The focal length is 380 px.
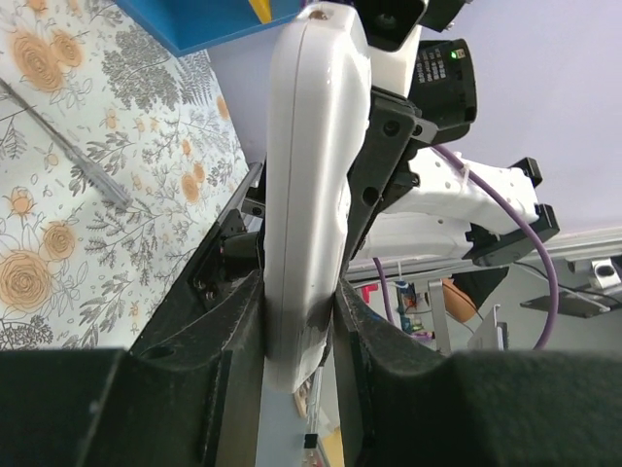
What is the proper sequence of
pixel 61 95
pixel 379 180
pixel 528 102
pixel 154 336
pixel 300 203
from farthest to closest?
pixel 528 102 → pixel 154 336 → pixel 61 95 → pixel 379 180 → pixel 300 203

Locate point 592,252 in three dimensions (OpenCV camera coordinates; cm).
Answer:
(57.8, 3.1, 75.3)

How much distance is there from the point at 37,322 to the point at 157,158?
0.231 meters

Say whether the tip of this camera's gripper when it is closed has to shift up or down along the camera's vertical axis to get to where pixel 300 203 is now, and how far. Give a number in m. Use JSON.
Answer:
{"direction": "up", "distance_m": 0.026}

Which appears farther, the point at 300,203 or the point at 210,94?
the point at 210,94

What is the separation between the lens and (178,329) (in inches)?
16.50

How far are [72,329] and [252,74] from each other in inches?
21.64

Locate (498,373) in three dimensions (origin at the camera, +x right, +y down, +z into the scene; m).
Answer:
(0.017, 0.012, 0.032)

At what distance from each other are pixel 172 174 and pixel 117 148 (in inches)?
3.69

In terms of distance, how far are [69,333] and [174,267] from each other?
6.08 inches

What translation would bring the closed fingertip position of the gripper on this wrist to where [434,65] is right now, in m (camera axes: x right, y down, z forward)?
(0.086, -0.128, 0.093)

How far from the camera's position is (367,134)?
174 mm

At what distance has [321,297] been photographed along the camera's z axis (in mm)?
119

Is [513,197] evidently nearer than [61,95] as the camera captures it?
No

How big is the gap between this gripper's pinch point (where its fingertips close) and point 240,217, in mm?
486

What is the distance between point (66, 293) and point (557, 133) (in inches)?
30.40

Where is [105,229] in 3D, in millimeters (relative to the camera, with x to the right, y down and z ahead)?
(-175, -7, 335)

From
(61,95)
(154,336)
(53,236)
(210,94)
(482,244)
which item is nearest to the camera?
(53,236)

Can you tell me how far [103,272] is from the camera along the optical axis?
325 mm

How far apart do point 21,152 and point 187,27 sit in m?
0.319

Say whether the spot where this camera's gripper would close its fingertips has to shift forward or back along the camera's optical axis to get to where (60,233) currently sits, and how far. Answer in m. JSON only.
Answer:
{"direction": "forward", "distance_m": 0.140}

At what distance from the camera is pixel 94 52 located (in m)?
0.360

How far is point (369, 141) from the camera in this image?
6.88 inches

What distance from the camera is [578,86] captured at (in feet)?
2.041

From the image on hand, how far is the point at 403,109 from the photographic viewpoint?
17.5 cm

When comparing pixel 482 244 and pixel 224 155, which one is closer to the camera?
pixel 482 244

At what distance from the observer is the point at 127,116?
15.48 inches
